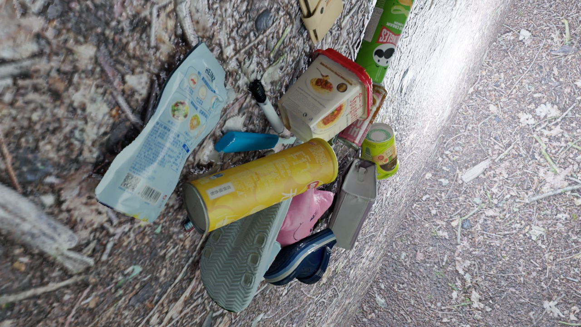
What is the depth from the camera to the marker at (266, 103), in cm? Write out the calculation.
Edge pixels: (252, 81), (280, 133)
Actual span parallel to the image plane: about 8.7 cm
Apparent span = sqrt((280 - 252)^2 + (133 - 81)^2) = 59 px
Focal length: about 420 px
Depth = focal length * actual span / apparent span = 420 * 8.7 / 59 = 61.9 cm
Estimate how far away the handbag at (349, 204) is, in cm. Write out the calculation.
Edge pixels: (369, 161), (339, 247)
Actual span parallel to the image plane: about 23.1 cm
Apparent span = sqrt((369 - 339)^2 + (247 - 161)^2) = 91 px
Depth = focal length * actual span / apparent span = 420 * 23.1 / 91 = 106.6 cm
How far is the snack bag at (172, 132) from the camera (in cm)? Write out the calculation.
Edge pixels: (217, 60), (120, 213)
Actual span parallel to the image plane: about 19.5 cm
Apparent span = sqrt((217 - 120)^2 + (213 - 60)^2) = 181 px
Depth = focal length * actual span / apparent span = 420 * 19.5 / 181 = 45.2 cm
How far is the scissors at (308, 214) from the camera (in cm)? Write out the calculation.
Edge pixels: (323, 190), (282, 246)
Actual span parallel to the image plane: about 16.7 cm
Apparent span = sqrt((323 - 282)^2 + (246 - 190)^2) = 69 px
Depth = focal length * actual span / apparent span = 420 * 16.7 / 69 = 101.7 cm
